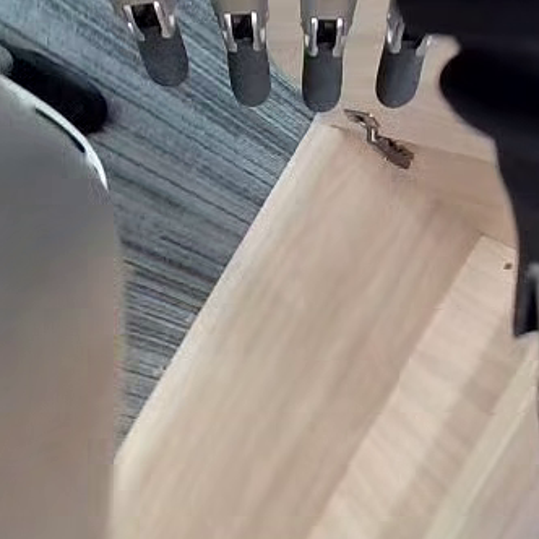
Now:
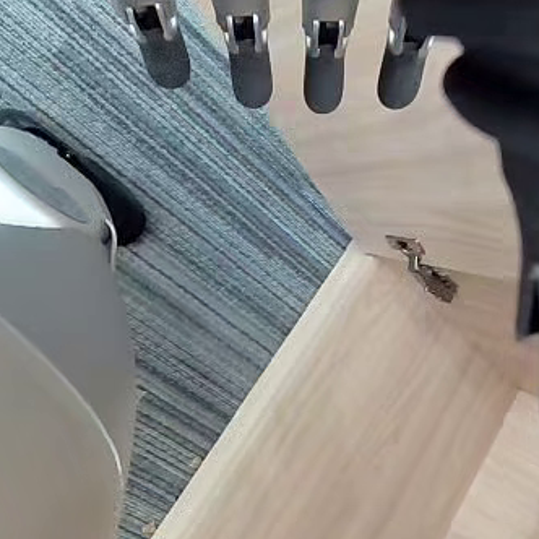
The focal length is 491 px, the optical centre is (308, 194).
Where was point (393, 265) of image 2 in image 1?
[355, 136]
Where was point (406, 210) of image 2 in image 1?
[359, 85]
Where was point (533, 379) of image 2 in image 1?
[496, 225]
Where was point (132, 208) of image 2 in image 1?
[88, 99]
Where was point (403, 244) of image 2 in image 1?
[360, 118]
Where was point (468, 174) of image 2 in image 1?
hidden
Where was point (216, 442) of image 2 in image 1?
[206, 300]
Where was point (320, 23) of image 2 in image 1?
on the gripper
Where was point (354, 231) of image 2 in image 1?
hidden
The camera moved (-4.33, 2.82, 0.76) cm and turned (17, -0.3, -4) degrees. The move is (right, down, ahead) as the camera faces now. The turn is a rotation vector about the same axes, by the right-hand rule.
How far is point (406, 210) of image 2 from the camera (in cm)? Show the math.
Match in image 1: (359, 85)
Lens distortion: small
Corrected for the turn = (359, 85) rotated by (-17, 0.3, 4) degrees = (363, 236)
Disparity in x = 363 − 406 = -43 px
Pixels from centre = 363 − 308 = 55 px
Depth = (focal length × move right − pixels from centre × move ahead) / disparity = (491 × (-4.33) − 55 × 0.76) / (-43) = (-2126.03 − 41.8) / (-43) = -2167.83 / (-43) = 50.4 cm
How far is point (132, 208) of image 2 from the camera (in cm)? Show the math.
Match in image 1: (88, 99)
Lens distortion: small
Corrected for the turn = (88, 99) rotated by (-17, 0.3, 4) degrees = (97, 231)
Disparity in x = 97 − 132 = -35 px
Pixels from centre = 97 − 308 = -211 px
Depth = (focal length × move right − pixels from centre × move ahead) / disparity = (491 × (-4.33) − (-211) × 0.76) / (-35) = (-2126.03 − (-160.36)) / (-35) = -1965.67 / (-35) = 56.2 cm
